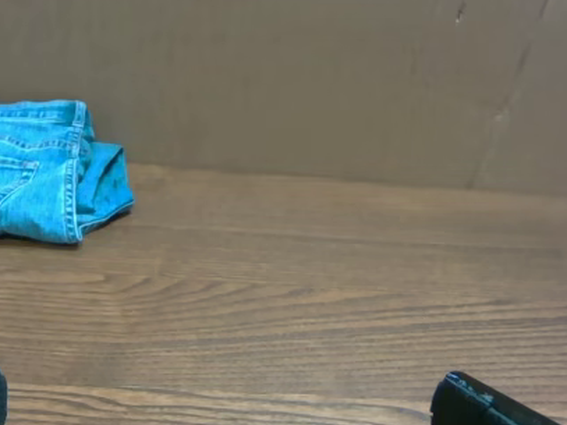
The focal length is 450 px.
- Is the spot at column 173, row 381 or the brown cardboard wall at column 335, row 60 the nearer one?
- the spot at column 173, row 381
- So how far is the spot at column 128, row 372 from the brown cardboard wall at column 335, row 60?
- 43.1 centimeters
- For this image, determine the depth of the spot at column 146, row 2.
- 50.3 centimeters
